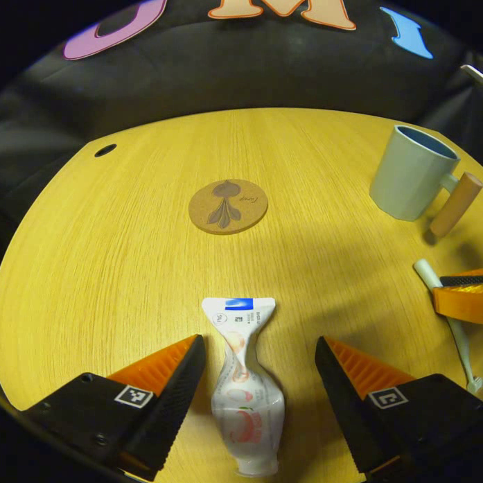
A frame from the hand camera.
> How wide does the hand have to open to take the round cork coaster in cm?
8.2 cm.
> Which one is closer up, the white toothpaste or the round cork coaster?
The white toothpaste.
> what's the real distance the round cork coaster at pixel (229, 205) to the white toothpaste at pixel (247, 397)
Answer in cm.
19.1 cm.
